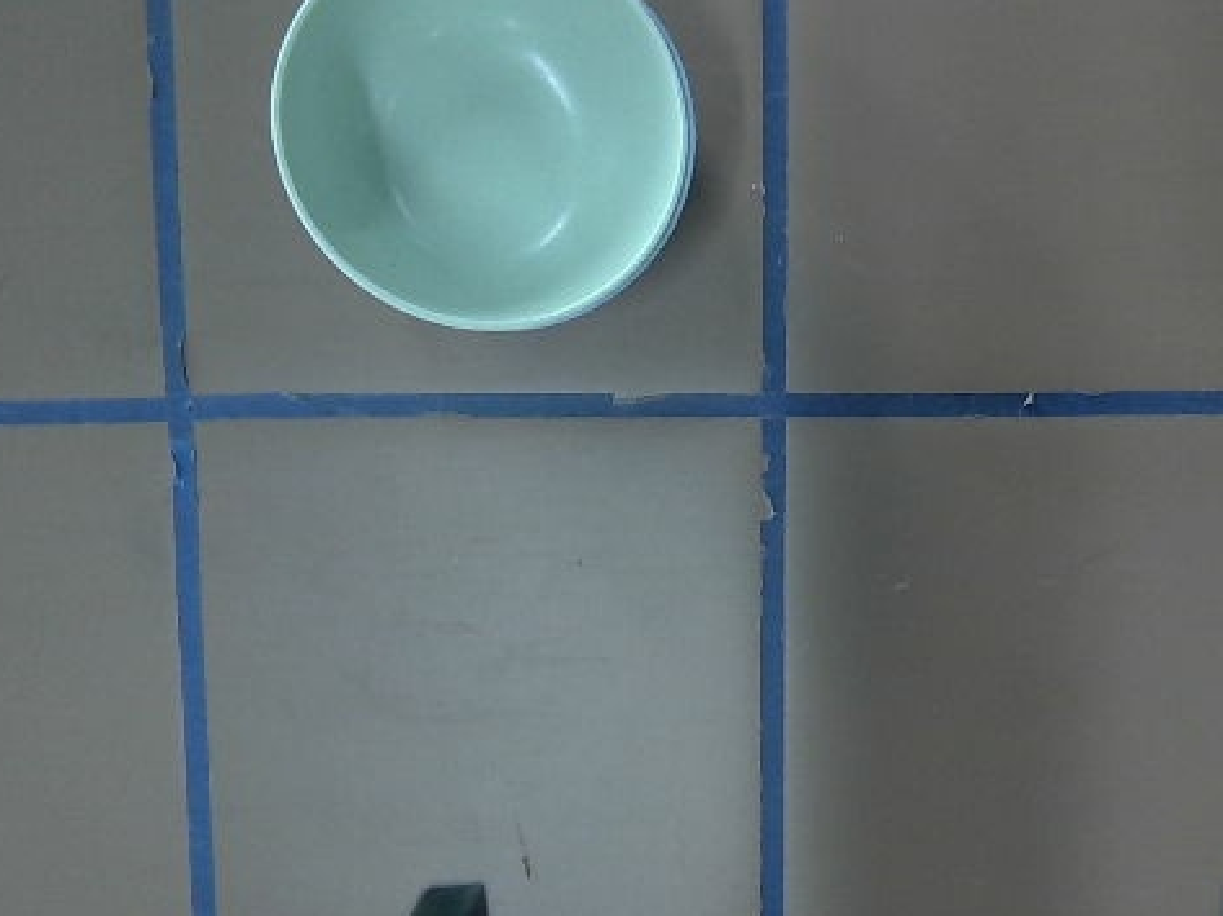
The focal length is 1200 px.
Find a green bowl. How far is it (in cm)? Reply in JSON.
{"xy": [477, 125], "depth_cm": 46.2}
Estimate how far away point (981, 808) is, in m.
0.497
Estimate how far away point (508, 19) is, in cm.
44.5
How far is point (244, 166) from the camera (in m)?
0.480
